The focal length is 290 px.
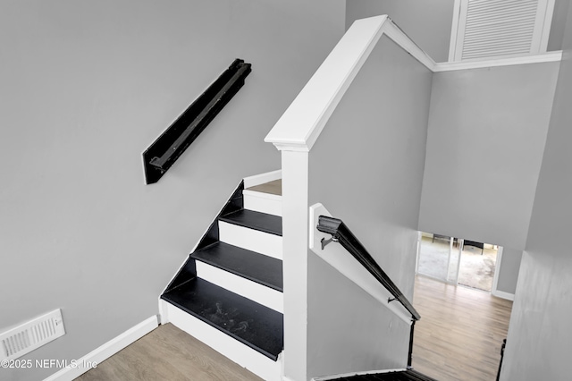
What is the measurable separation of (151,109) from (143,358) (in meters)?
1.32

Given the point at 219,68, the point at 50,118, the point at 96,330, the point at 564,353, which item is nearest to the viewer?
the point at 564,353

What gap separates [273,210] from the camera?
2.05 metres

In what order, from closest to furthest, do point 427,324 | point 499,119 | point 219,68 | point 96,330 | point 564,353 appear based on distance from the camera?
point 564,353 → point 96,330 → point 219,68 → point 499,119 → point 427,324

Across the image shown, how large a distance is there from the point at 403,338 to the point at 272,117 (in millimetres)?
2480

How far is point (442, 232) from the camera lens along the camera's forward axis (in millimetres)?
2789

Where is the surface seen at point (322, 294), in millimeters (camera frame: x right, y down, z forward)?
(159, 456, 1279)

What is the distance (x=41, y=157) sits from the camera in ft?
4.01

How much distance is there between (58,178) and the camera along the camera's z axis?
1281 millimetres

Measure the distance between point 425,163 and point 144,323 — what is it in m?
2.59

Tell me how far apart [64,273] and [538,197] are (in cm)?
301

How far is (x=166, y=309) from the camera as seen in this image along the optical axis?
1.76m

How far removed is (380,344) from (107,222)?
2004mm

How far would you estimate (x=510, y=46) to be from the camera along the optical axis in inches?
134

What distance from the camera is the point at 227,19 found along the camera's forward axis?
1944mm

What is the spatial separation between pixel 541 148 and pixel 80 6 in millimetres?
3088

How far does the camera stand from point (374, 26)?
1.36 m

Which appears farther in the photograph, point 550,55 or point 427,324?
point 427,324

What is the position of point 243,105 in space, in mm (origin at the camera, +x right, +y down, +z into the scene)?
(-318, -639, 2186)

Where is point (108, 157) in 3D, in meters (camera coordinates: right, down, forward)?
(-0.88, -0.16, 1.44)

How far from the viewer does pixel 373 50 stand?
138cm

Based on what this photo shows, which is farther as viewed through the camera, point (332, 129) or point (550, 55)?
point (550, 55)
